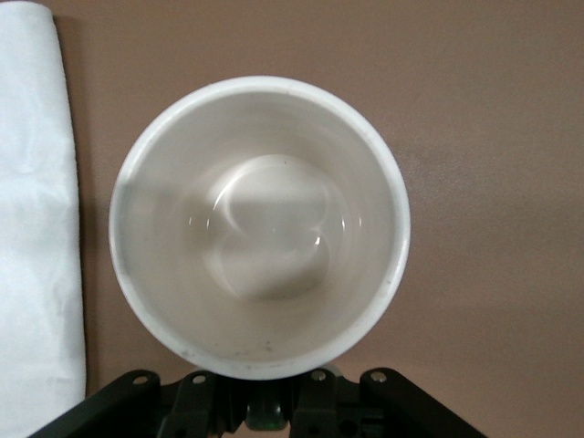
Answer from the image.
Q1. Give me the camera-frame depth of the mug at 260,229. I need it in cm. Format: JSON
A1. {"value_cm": 19.3}

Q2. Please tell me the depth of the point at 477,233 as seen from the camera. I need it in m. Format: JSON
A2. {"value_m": 0.210}

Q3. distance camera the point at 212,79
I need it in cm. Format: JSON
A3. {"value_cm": 21.2}

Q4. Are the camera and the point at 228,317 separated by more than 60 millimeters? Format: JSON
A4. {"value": true}

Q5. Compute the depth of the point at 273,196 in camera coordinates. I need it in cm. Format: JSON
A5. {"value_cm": 19.1}

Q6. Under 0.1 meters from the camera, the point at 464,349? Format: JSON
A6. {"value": false}

